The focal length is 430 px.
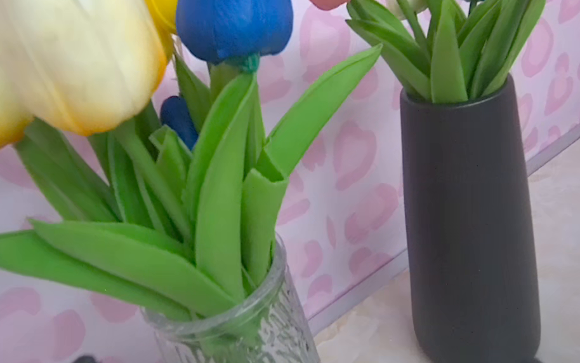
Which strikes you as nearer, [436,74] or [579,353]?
[436,74]

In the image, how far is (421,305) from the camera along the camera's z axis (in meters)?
0.33

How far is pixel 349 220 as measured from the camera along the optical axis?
0.45m

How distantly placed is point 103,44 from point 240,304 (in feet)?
0.37

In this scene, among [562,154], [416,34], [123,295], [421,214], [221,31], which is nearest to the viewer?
[221,31]

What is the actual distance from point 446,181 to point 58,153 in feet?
0.70

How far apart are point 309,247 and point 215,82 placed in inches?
11.84

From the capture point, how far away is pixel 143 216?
0.537 feet

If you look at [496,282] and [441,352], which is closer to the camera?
[496,282]

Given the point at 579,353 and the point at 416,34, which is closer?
the point at 416,34

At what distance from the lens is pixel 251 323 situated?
18.1cm

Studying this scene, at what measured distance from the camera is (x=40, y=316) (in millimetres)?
320

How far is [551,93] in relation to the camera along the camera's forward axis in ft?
1.89

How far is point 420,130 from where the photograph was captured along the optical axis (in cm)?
26.2

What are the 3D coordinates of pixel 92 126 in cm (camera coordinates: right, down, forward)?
(-4.9, -1.3, 10.7)

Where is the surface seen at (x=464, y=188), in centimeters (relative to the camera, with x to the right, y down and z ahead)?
(10.9, 0.3, 26.4)

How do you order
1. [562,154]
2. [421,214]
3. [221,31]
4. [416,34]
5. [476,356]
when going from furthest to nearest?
[562,154] → [476,356] → [421,214] → [416,34] → [221,31]

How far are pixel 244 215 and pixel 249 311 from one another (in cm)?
4.0

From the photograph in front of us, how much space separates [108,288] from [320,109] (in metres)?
0.11

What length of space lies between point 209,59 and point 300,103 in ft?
0.26

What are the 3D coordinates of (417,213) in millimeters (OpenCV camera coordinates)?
(88, 19, 293)

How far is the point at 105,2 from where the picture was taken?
9.5 centimetres

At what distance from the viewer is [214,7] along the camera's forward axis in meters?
0.12
